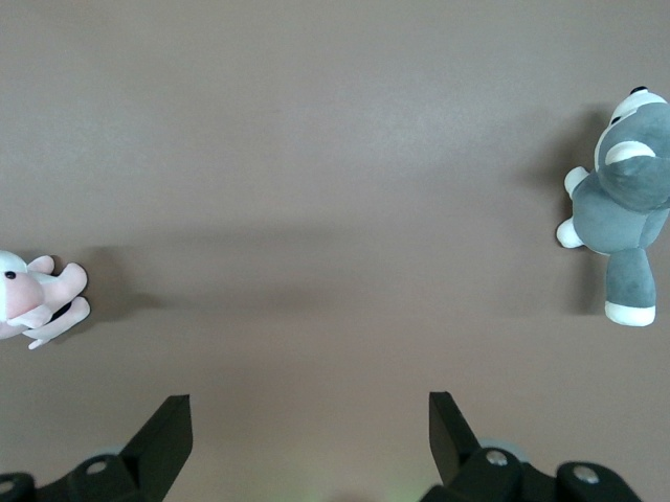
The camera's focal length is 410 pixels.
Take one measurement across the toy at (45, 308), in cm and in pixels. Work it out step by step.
Physical span: about 13.1 cm
Endpoints: (45, 256), (45, 343)
Span in the image = 343 - 256 = 87 px
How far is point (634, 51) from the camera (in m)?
0.523
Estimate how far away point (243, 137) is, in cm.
57.5
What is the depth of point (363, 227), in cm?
59.1
